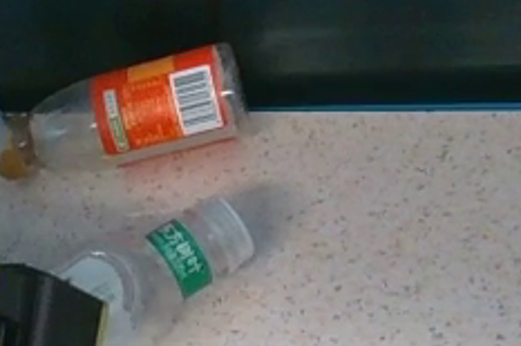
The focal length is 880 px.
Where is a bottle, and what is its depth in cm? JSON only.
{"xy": [173, 103], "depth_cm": 50.6}
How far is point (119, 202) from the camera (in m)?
0.54
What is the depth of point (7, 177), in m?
0.56
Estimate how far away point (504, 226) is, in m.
0.47
